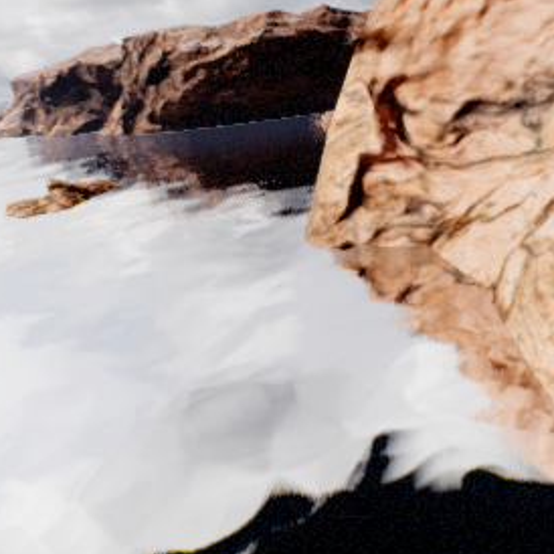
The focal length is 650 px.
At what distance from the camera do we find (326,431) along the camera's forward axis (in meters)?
19.9

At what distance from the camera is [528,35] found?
36359mm

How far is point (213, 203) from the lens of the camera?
48590mm

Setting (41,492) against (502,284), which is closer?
(41,492)

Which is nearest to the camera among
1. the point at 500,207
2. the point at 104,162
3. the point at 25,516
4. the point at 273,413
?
the point at 25,516

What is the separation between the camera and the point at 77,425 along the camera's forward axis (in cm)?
2246

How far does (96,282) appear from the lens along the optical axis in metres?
35.6

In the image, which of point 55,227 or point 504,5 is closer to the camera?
point 504,5

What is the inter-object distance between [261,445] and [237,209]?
1093 inches

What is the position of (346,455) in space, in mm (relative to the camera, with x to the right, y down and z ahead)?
(1899, 4610, 18729)

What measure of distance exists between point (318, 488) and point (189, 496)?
11.1 feet

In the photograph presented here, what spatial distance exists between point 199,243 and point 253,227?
3.70m

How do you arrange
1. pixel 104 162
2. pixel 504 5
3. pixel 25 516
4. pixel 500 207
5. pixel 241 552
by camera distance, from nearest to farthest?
pixel 241 552 < pixel 25 516 < pixel 500 207 < pixel 504 5 < pixel 104 162

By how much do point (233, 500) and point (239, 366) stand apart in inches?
271

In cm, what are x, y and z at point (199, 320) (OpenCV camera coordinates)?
(-331, 165, 2876)

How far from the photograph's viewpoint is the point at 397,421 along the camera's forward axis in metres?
19.8

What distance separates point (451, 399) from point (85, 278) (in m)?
22.8

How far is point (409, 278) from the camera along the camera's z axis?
2948 cm

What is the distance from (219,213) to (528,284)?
2631 cm

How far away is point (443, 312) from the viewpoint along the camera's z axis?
1015 inches

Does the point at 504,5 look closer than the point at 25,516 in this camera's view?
No

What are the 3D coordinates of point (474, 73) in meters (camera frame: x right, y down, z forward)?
(12.35, -12.66, 38.46)

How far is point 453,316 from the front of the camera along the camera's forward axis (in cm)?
2532
